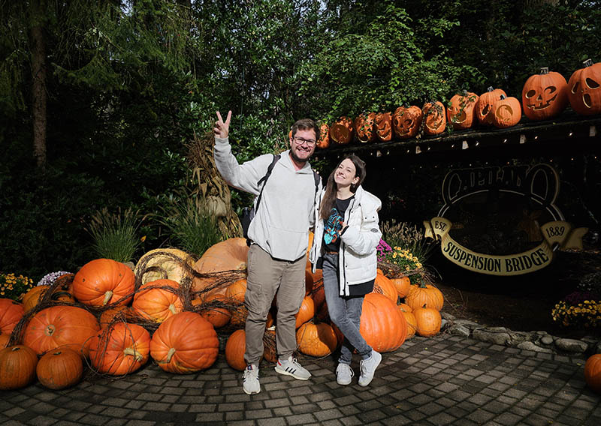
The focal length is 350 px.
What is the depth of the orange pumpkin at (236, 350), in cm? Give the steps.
Edges: (237, 329), (238, 370)
Real span ≈ 36.3 cm
Span in pixels = sqrt((238 - 237)^2 + (370 - 329)^2) = 41 px
Distance from the camera = focal length * real span / span in pixels = 350 * 36.3 / 41 = 309.9 cm
